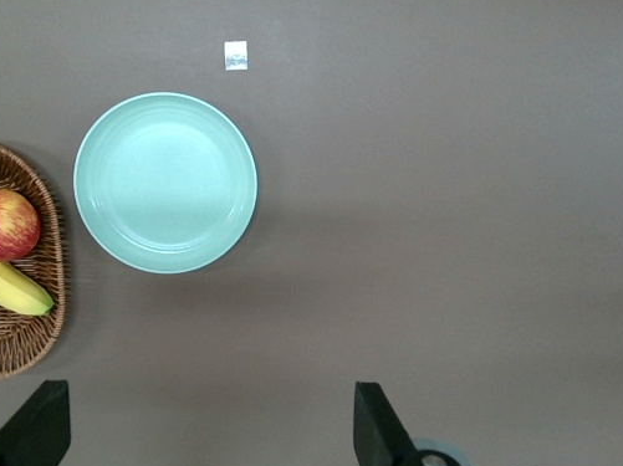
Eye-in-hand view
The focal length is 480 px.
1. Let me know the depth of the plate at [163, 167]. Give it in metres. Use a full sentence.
The distance between the lens and the plate at [163, 167] is 0.535 metres.
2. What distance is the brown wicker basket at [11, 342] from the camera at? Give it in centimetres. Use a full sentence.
The brown wicker basket at [11, 342] has a depth from the camera of 55.9 centimetres.
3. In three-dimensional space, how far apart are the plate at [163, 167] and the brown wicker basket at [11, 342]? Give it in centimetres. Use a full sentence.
The real-world distance between the plate at [163, 167] and the brown wicker basket at [11, 342] is approximately 27.3 centimetres.
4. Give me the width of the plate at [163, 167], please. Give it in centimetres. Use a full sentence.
The plate at [163, 167] is roughly 19.7 centimetres across.
